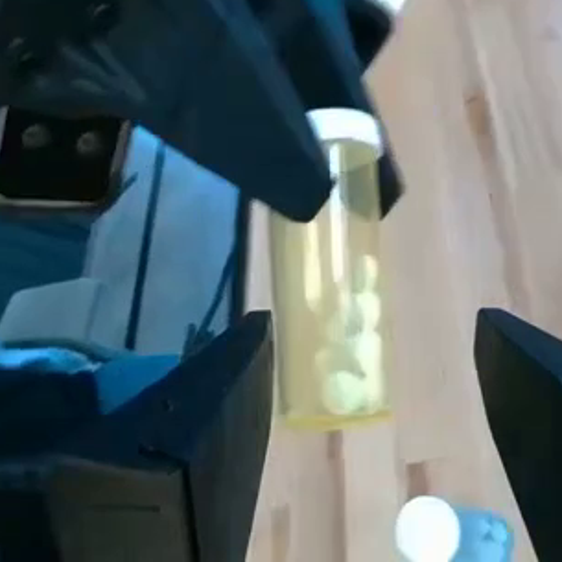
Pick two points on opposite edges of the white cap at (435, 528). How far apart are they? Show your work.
Physical size ≈ 2.6 cm
Endpoints: (397, 528), (459, 528)
Size in the image = 459 - 397 = 62 px
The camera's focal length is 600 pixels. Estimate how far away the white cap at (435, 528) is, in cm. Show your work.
Depth = focal length * physical size / size in the image = 600 * 2.6 / 62 = 25.2 cm
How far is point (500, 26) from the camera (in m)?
0.424
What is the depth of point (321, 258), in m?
0.124
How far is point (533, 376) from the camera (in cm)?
8.2
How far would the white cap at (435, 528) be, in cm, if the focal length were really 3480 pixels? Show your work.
Depth = focal length * physical size / size in the image = 3480 * 2.6 / 62 = 145.9 cm
